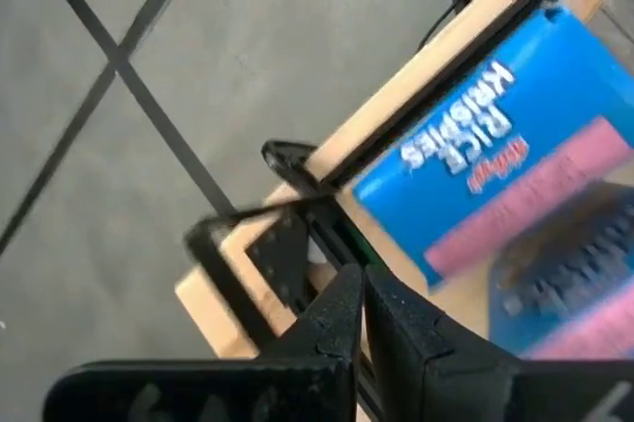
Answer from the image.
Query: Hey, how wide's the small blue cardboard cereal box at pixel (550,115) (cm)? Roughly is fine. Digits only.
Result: 4
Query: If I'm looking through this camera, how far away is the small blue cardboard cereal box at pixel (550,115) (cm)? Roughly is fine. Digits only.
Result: 9
